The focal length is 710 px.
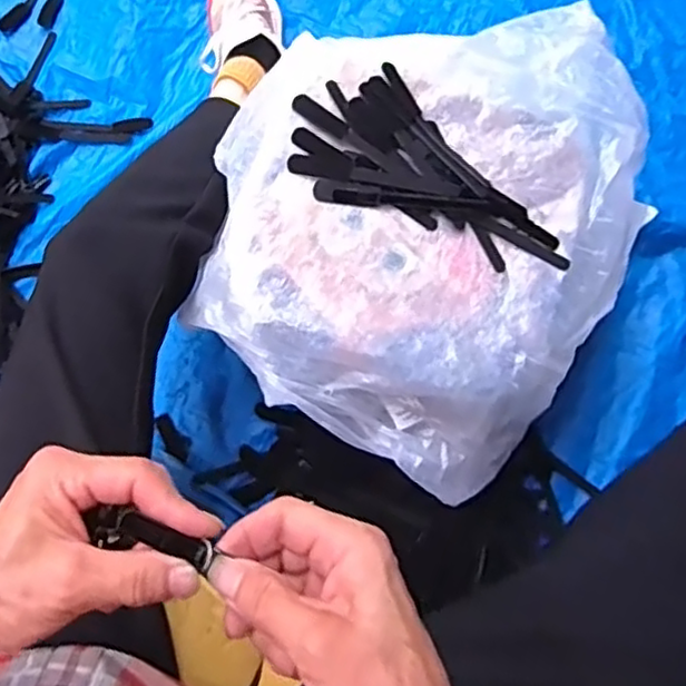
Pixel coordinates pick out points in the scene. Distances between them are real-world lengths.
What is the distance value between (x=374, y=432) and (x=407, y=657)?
349 mm

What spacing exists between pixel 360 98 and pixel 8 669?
48.4 cm

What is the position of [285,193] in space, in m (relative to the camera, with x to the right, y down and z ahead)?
(-0.051, -0.131, 0.594)

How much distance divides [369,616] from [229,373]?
545mm

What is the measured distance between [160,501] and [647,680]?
373mm

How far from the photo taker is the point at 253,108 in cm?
64.1

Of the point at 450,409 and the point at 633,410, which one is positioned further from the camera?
the point at 633,410

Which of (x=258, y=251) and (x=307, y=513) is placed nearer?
(x=307, y=513)

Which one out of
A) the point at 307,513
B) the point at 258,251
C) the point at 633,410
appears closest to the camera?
the point at 307,513

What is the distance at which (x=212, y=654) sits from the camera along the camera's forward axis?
1.757 feet

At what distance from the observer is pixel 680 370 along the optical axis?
87.5 cm

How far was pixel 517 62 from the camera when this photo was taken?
24.59 inches

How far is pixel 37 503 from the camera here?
30.2 centimetres

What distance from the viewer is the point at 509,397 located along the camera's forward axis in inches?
23.56

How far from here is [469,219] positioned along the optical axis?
2.002ft

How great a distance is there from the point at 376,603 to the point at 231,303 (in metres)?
0.327

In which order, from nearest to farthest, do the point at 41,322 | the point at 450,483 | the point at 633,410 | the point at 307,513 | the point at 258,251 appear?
the point at 307,513 → the point at 41,322 → the point at 258,251 → the point at 450,483 → the point at 633,410

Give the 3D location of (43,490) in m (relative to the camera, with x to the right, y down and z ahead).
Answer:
(-0.129, 0.061, 0.304)

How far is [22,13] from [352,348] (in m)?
0.694

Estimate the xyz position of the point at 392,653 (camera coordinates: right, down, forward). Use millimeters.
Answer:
(15, 112, 296)

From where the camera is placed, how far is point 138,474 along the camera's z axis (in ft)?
1.032

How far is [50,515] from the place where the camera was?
30.2cm

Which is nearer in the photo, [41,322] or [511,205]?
[41,322]
